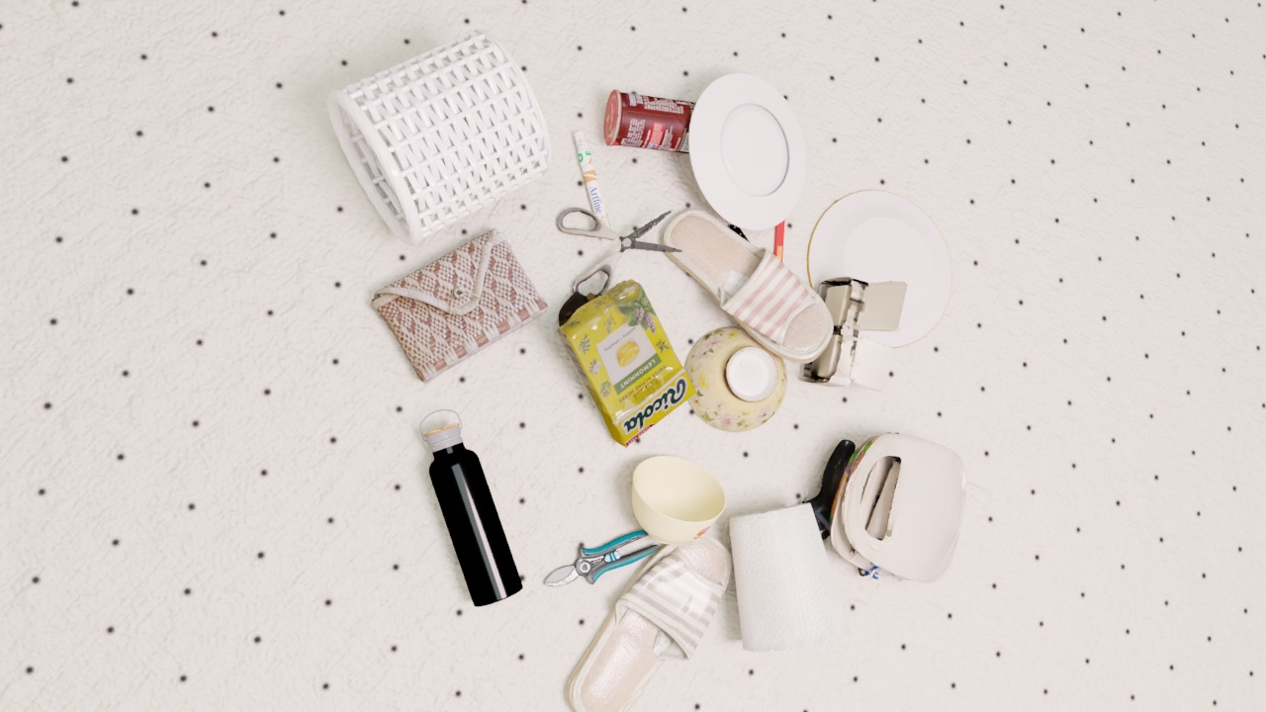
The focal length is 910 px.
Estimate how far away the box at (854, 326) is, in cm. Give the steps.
Endpoints: (858, 279), (838, 386)
Physical span ≈ 14.0 cm
Apparent span = √((858 − 838)² + (386 − 279)²) = 109 px
Depth = focal length × physical span ÷ apparent span = 910 × 14.0 ÷ 109 = 116.9 cm
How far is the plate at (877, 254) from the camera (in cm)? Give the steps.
Endpoints: (822, 212), (939, 321)
Physical span ≈ 22.5 cm
Apparent span = √((939 − 822)² + (321 − 212)²) = 160 px
Depth = focal length × physical span ÷ apparent span = 910 × 22.5 ÷ 160 = 128.0 cm
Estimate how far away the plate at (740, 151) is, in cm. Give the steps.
Endpoints: (747, 73), (747, 230)
Physical span ≈ 20.7 cm
Apparent span = 230 − 73 = 157 px
Depth = focal length × physical span ÷ apparent span = 910 × 20.7 ÷ 157 = 120.0 cm
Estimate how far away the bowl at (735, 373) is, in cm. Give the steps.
Endpoints: (735, 326), (735, 432)
Physical span ≈ 13.8 cm
Apparent span = 432 − 326 = 106 px
Depth = focal length × physical span ÷ apparent span = 910 × 13.8 ÷ 106 = 118.5 cm
